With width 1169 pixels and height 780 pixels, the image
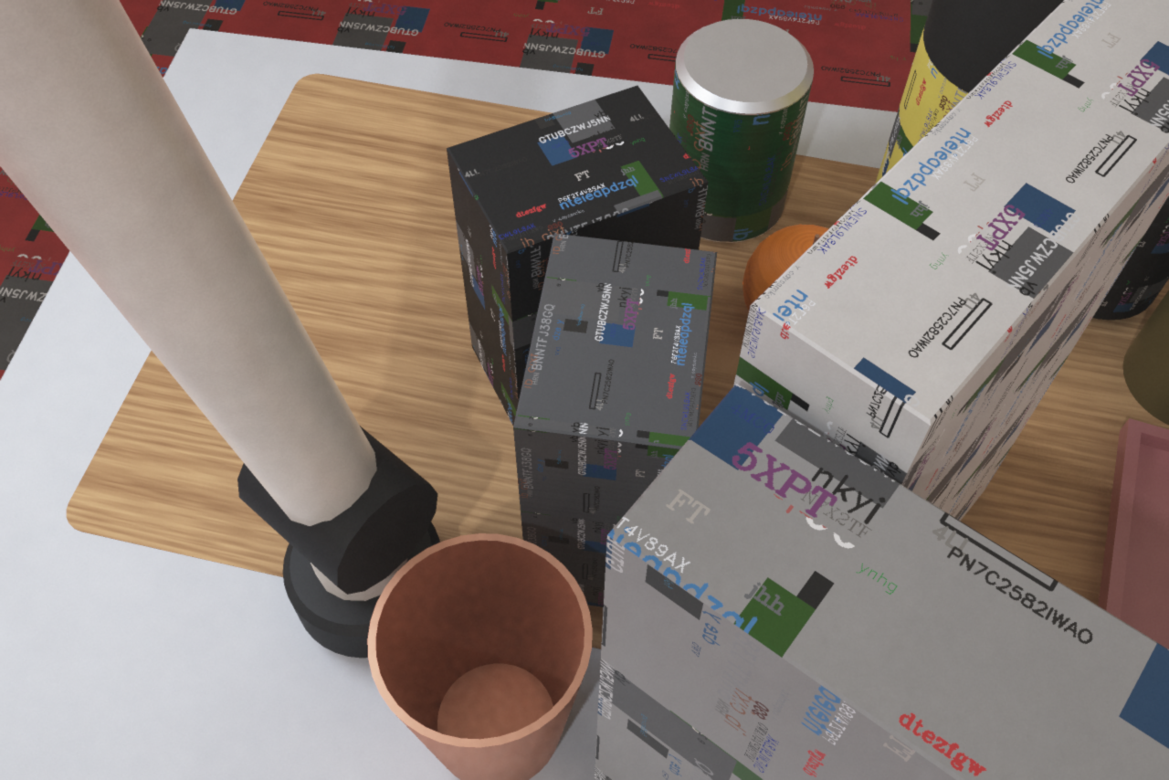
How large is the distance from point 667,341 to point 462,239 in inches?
5.90

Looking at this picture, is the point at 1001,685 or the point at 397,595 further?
the point at 397,595

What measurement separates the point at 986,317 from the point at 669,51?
1.605 meters

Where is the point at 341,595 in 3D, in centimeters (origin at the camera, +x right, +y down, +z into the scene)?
(-11.0, 9.2, 51.7)

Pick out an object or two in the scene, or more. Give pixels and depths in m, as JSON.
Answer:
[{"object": "cup", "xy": [482, 653], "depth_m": 0.528}]

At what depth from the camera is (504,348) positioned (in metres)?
0.557

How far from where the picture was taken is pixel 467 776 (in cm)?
48.5

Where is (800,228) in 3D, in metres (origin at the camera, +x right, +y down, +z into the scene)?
(0.116, -0.087, 0.616)

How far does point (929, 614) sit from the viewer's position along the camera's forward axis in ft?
0.860

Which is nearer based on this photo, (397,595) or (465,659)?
(397,595)

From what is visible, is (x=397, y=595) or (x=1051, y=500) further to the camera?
(x=1051, y=500)

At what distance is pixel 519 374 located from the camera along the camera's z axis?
555 millimetres

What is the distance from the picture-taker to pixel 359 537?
0.449 meters

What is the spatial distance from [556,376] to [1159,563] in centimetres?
33.6

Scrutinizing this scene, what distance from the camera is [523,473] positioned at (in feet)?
1.495

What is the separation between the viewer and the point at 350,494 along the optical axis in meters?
0.443

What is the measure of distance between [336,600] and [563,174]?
217mm

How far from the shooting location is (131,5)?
185.1 centimetres
